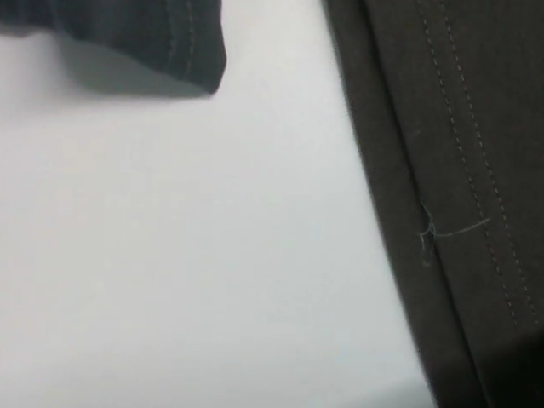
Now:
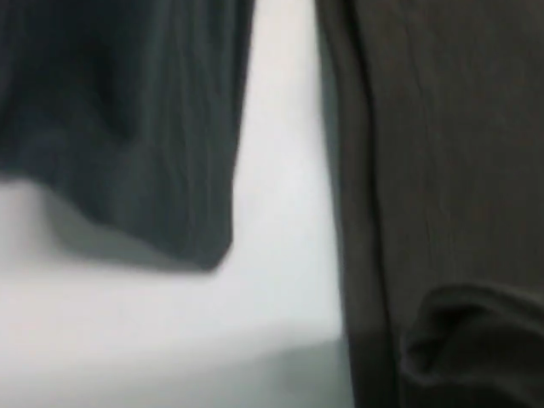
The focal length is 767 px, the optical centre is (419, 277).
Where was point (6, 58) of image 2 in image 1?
out of view
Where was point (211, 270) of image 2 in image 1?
[213, 90]
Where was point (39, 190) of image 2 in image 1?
[52, 35]
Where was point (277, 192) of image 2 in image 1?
[264, 7]
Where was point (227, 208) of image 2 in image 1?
[213, 24]
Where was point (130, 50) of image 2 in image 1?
out of view
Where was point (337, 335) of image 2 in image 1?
[347, 140]
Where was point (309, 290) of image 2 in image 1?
[312, 100]
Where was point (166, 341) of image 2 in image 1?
[186, 162]
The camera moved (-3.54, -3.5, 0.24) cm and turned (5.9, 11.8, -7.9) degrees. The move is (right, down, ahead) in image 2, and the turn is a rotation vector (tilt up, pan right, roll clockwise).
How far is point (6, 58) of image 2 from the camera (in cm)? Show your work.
In image 1: out of view, so can't triangulate
Depth: about 15.0 cm
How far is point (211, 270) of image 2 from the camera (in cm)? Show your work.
In image 1: (213, 90)
Lens distortion: small
With the camera's turn undone = (213, 90) rotated by (-5.9, -11.8, 7.9) degrees = (63, 122)
Shift in x = 63 - 211 = -148 px
Pixels from centre = 63 - 419 = -356 px
Depth = (focal length * move right - pixels from centre * move ahead) / shift = (767 * (-3.54) - (-356) * 0.24) / (-148) = (-2715.18 - (-85.44)) / (-148) = -2629.74 / (-148) = 17.8 cm
